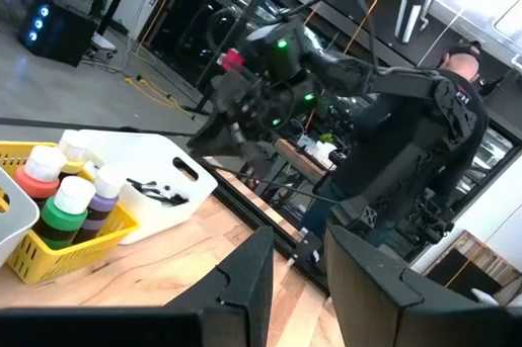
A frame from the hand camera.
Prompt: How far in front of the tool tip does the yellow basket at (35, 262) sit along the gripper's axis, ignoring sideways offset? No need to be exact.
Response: About 14 cm.

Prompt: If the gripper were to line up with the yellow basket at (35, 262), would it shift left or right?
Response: Left.

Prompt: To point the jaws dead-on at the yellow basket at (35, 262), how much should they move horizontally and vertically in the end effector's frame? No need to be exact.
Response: 21 cm left / 10 cm down.

